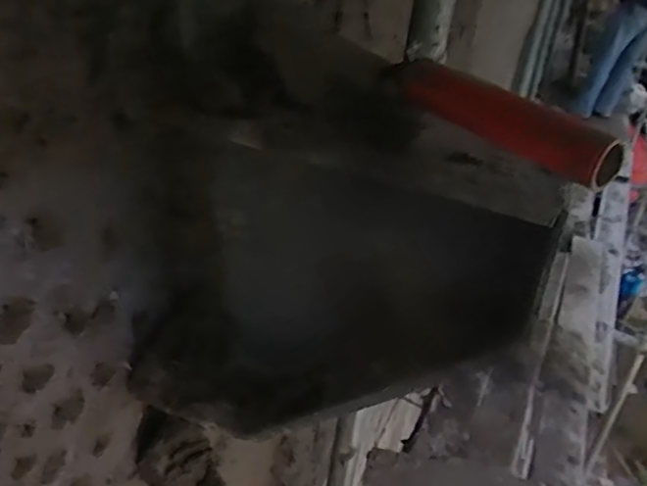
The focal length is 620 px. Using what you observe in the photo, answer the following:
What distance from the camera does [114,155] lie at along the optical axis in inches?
19.00

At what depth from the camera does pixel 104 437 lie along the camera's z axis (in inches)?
24.02

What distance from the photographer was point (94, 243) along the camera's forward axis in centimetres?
50.1

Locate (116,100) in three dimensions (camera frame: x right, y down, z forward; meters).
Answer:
(-0.146, -0.101, 0.441)

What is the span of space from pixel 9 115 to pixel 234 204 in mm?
216

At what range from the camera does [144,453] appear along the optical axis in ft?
2.285

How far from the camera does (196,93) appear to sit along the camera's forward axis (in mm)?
438

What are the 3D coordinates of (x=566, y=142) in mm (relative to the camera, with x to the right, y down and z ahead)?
(138, -57, 355)

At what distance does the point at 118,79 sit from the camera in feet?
1.428

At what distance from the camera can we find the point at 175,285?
0.617 m

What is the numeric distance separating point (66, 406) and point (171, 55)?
0.307 m

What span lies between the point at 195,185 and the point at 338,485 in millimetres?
726

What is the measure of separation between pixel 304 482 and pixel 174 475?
77.6cm

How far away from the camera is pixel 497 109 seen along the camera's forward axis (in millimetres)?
395

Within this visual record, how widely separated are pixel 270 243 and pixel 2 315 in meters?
0.228

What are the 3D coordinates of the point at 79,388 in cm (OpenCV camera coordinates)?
(-21.1, 12.6, 54.2)

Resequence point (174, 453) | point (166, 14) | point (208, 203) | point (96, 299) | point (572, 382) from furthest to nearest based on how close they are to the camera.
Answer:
1. point (572, 382)
2. point (174, 453)
3. point (208, 203)
4. point (96, 299)
5. point (166, 14)

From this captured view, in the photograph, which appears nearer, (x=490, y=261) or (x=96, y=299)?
(x=490, y=261)

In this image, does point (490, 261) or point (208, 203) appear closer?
point (490, 261)

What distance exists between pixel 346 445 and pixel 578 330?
150.0 cm

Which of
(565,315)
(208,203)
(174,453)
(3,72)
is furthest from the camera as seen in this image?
(565,315)

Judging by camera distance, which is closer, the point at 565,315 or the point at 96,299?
the point at 96,299

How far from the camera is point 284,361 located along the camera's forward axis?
0.606 meters
